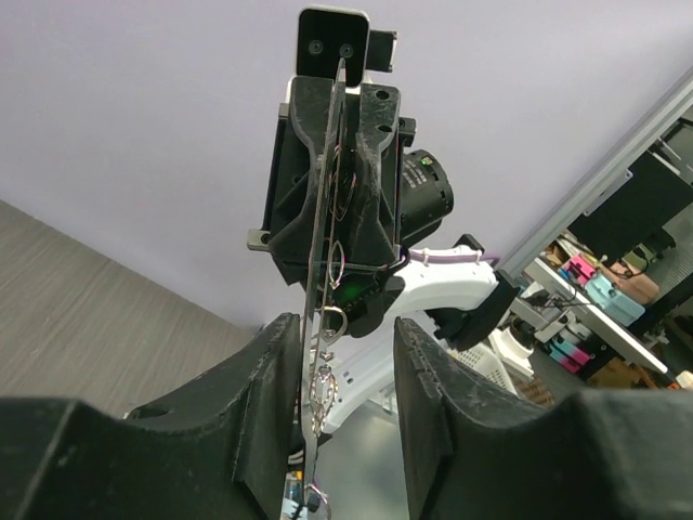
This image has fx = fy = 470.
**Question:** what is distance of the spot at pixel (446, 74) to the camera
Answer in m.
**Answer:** 0.692 m

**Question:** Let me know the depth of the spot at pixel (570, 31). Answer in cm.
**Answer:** 66.7 cm

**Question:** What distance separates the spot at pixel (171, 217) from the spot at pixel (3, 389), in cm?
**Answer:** 35.5 cm

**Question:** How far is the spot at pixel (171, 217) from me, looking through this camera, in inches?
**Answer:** 31.4 in

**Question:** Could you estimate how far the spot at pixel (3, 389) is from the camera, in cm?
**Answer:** 53.8 cm

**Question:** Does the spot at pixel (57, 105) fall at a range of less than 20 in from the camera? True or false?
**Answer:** False

